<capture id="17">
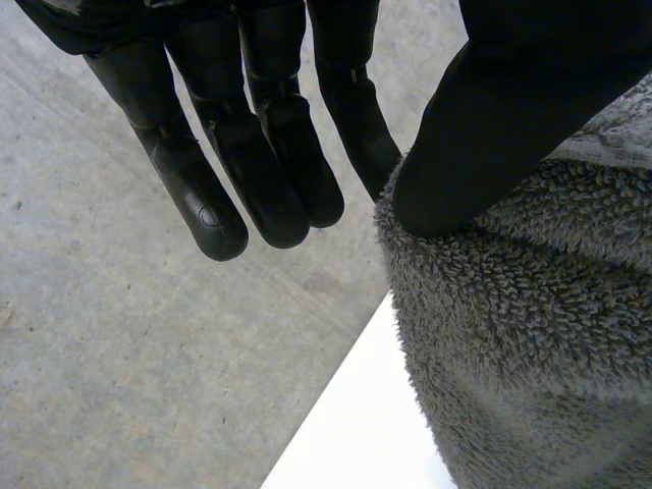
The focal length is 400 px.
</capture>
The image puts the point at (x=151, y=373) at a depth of 54 cm.
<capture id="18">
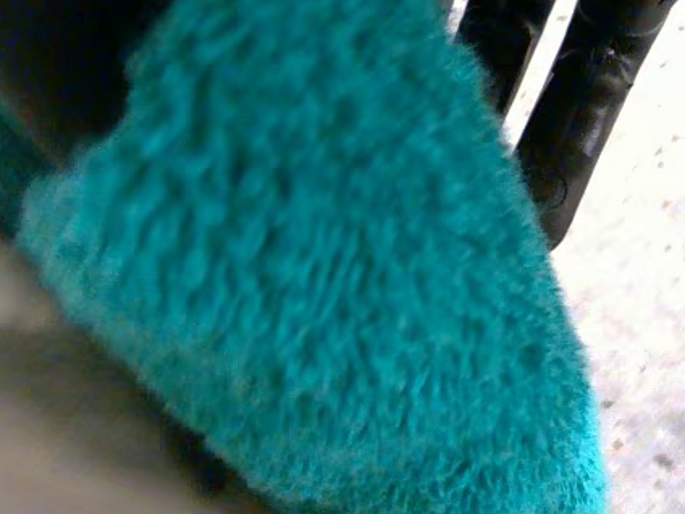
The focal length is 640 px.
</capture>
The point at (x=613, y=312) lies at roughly 49 cm from the camera.
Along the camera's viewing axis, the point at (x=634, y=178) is 51 cm out.
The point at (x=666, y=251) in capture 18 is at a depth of 49 cm.
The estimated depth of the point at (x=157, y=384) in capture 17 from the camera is 54 cm.
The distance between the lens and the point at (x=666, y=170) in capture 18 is 50 cm.
